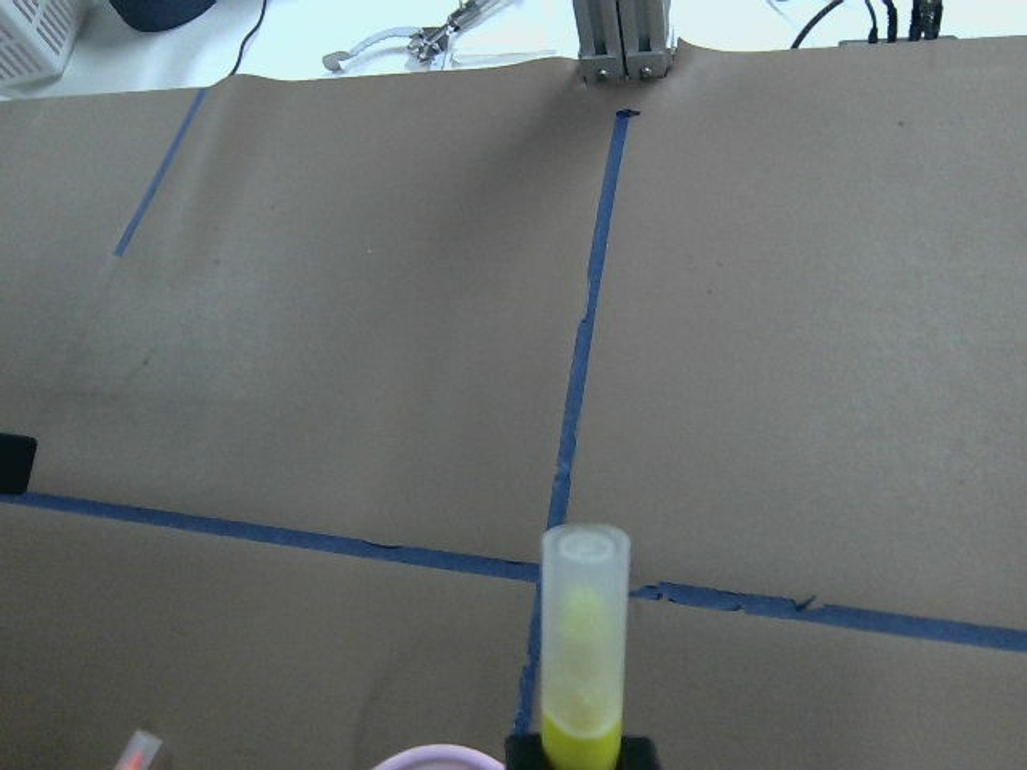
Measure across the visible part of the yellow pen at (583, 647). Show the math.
Real size: about 1.6 cm
Opposite edges: (541, 645), (624, 649)
Apparent size = sqrt((624 - 541)^2 + (649 - 645)^2) = 83 px
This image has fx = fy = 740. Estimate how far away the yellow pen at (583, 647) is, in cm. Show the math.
Depth = focal length * real size / apparent size = 740 * 1.6 / 83 = 14.3 cm
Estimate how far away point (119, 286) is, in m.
0.588
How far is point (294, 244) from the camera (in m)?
0.563
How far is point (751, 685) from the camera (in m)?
0.351
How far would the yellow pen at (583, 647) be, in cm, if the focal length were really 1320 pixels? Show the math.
Depth = focal length * real size / apparent size = 1320 * 1.6 / 83 = 25.4 cm
